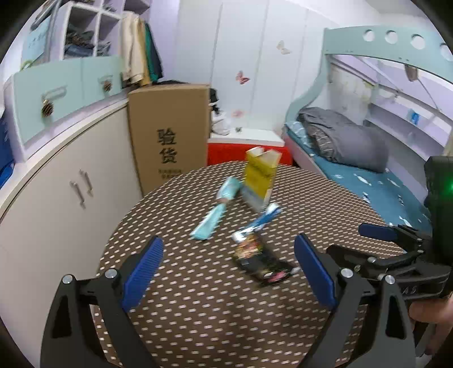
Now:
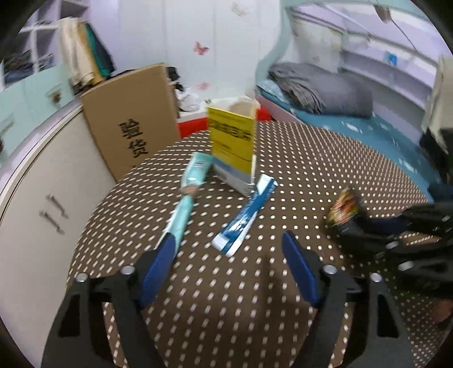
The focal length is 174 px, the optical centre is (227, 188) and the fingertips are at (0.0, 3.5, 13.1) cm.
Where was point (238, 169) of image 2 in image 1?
[257, 195]
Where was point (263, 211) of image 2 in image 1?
[268, 225]
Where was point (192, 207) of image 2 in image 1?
[223, 212]
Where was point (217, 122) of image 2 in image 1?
[253, 163]
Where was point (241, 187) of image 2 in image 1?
[256, 207]
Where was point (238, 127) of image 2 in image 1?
[264, 169]
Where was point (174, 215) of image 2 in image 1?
[210, 214]
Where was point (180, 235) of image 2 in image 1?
[213, 226]
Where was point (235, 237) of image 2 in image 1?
[247, 235]
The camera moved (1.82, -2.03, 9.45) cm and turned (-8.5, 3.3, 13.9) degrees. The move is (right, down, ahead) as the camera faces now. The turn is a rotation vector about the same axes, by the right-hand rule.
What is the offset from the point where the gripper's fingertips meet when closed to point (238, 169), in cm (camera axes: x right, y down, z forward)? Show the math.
In image 1: (257, 195)
Lens distortion: small
Corrected for the turn = (257, 195) rotated by (8.5, -3.3, -13.9) degrees = (245, 163)
Shift in x = 245 - 238 = 7 px, too small to triangulate
Estimated depth ~ 17.2 cm
Right of the camera = (x - centre x) * depth / focal length = (238 - 227) * 17.2 / 174 = 1.1 cm
Down from the camera = (y - centre y) * depth / focal length = (169 - 188) * 17.2 / 174 = -1.9 cm
Offset = (right, down, depth) - fingertips = (1.1, -1.9, 17.2) - (0.0, 3.5, 13.1) = (1.1, -5.4, 4.1) cm
Between the fingers? no
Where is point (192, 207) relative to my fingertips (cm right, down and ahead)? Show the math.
In image 1: (223, 212)
Lens distortion: small
Corrected for the turn = (223, 212) rotated by (8.5, -3.3, -13.9) degrees = (216, 188)
Shift in x = 216 - 192 = 24 px
Pixels from centre = 216 - 227 = -11 px
Depth = (focal length * move right - pixels from centre * move ahead) / shift = (174 * 1.82 - (-11) * 9.45) / 24 = (316.68 - (-103.95)) / 24 = 420.63 / 24 = 17.5 cm
Right of the camera = (x - centre x) * depth / focal length = (192 - 227) * 17.5 / 174 = -3.5 cm
Down from the camera = (y - centre y) * depth / focal length = (207 - 188) * 17.5 / 174 = 1.9 cm
Offset = (right, down, depth) - fingertips = (-3.5, 1.9, 17.5) - (0.0, 3.5, 13.1) = (-3.5, -1.6, 4.4) cm
Between the fingers? no
